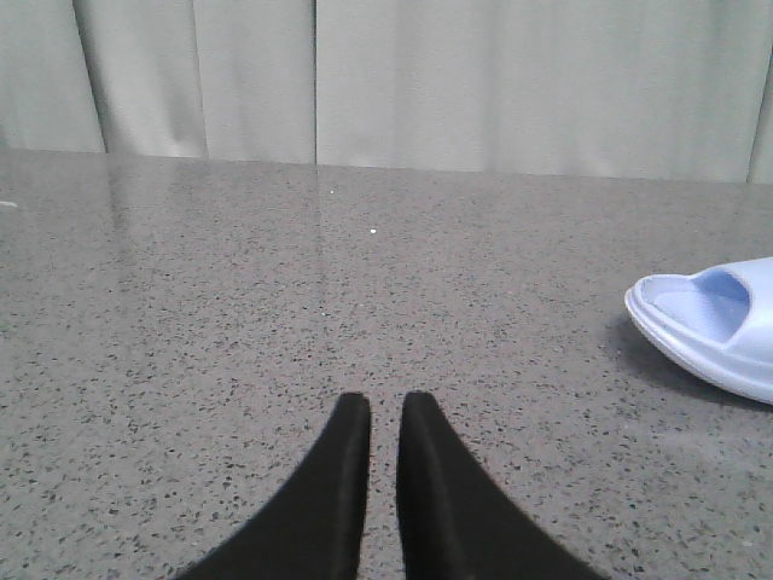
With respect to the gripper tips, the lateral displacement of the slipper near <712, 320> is six inches to the right.
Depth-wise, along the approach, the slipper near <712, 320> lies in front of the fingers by six inches.
